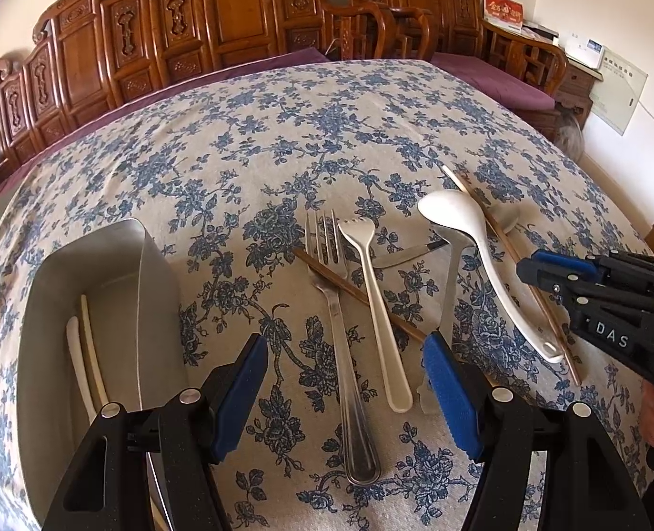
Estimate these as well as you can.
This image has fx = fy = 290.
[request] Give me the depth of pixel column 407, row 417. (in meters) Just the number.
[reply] 0.143
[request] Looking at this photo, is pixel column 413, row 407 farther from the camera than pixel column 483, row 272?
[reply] no
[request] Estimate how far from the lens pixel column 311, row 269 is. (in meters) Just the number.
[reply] 0.204
